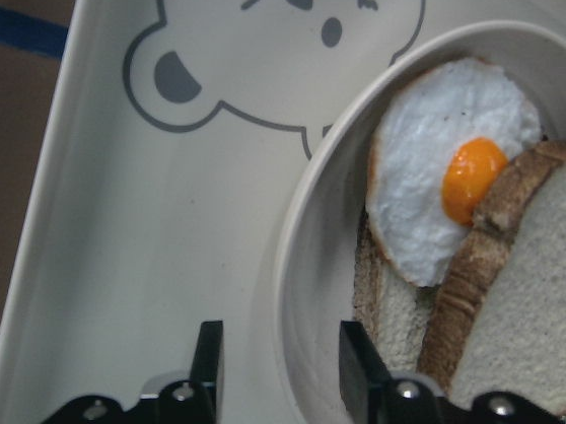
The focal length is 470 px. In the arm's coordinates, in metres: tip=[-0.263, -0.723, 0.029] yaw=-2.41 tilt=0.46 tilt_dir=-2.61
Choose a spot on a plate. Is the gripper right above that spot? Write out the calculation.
Plate: at (314, 264)
Spot straight below the gripper: (243, 314)
Offset right in the image ≈ 0.033 m
Offset up in the image ≈ 0.015 m
Image right, in the arm's axes = (cos(yaw), sin(yaw)) = (cos(-2.41), sin(-2.41)) = (-0.744, -0.668)
Image up, in the arm's axes = (-sin(yaw), cos(yaw)) = (0.668, -0.744)
Move = offset right · image right + offset up · image up = 0.033 · (-0.744, -0.668) + 0.015 · (0.668, -0.744) = (-0.015, -0.033) m
New position = tip + move = (-0.263, -0.723) + (-0.015, -0.033) = (-0.278, -0.756) m
Length of the move = √((-0.015)² + (-0.033)²) = 0.036 m
Lined up (within 0.02 m)? 0.036 ≥ 0.02, so no
